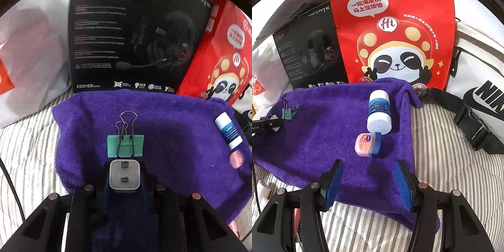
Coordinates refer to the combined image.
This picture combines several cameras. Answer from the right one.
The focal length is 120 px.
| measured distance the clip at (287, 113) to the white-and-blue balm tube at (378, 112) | 23 centimetres |
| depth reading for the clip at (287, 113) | 23 centimetres |
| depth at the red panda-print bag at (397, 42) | 18 centimetres |
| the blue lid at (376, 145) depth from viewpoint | 15 centimetres |
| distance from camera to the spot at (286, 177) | 11 centimetres |
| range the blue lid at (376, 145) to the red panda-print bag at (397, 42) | 18 centimetres |
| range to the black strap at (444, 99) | 22 centimetres |
